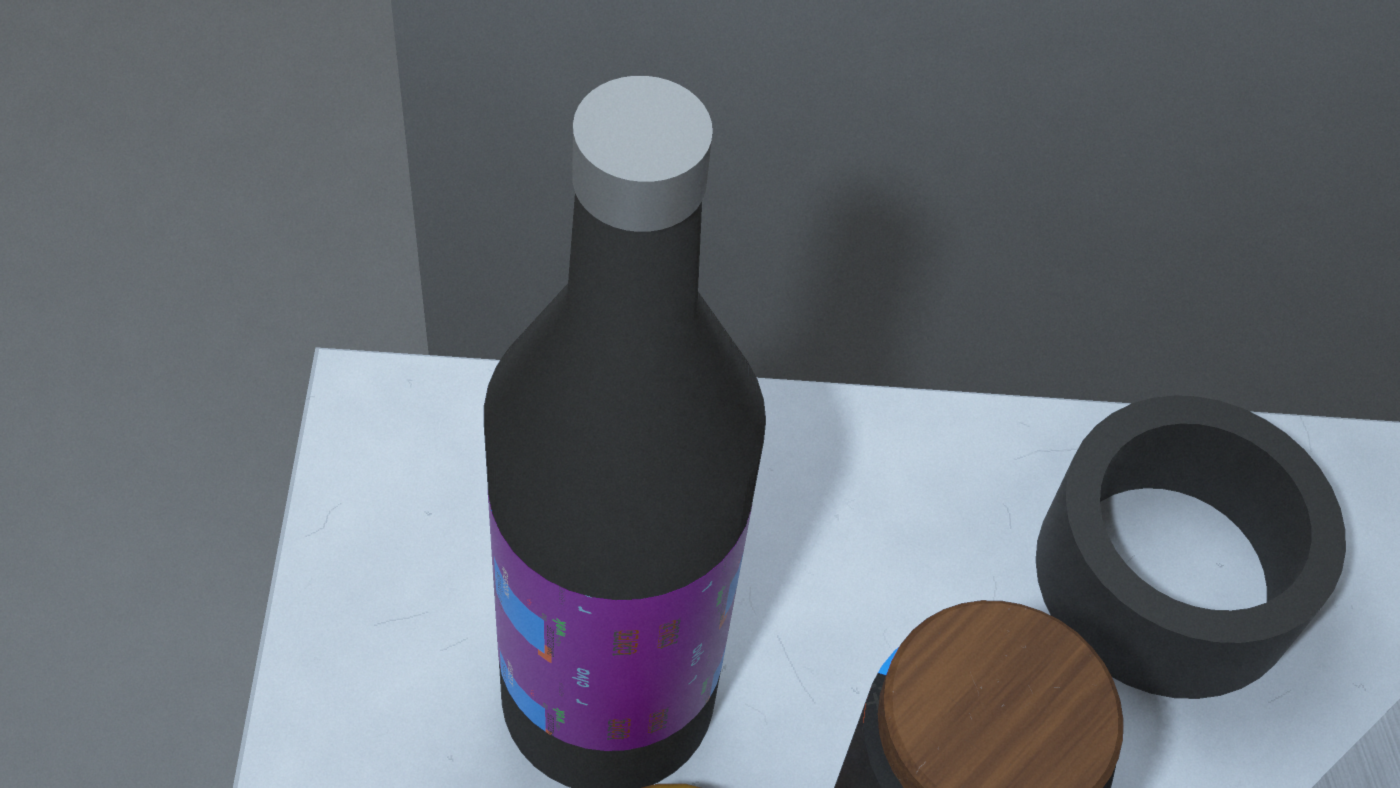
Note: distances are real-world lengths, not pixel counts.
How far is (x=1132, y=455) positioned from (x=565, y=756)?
9.46 inches

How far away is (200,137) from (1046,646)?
5.202 ft

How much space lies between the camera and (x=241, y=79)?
195.6cm

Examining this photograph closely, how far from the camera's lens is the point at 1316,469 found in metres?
0.649

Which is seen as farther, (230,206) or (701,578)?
(230,206)

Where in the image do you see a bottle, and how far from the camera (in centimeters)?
(622, 463), 44.6 centimeters

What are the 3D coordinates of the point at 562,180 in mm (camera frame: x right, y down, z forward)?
(-79, -123, 1025)

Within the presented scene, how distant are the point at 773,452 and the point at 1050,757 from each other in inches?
9.42

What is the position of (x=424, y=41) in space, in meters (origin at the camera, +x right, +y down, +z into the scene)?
(-0.144, -0.185, 0.934)

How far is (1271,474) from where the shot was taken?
2.154ft

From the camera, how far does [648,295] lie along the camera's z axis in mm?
409

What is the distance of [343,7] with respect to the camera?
2024mm

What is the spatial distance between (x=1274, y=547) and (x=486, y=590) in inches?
11.59

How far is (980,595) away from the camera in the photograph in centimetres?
66.6

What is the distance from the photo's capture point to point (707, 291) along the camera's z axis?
3.640 ft

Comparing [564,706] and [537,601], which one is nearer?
[537,601]

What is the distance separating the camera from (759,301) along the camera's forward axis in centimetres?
111.6
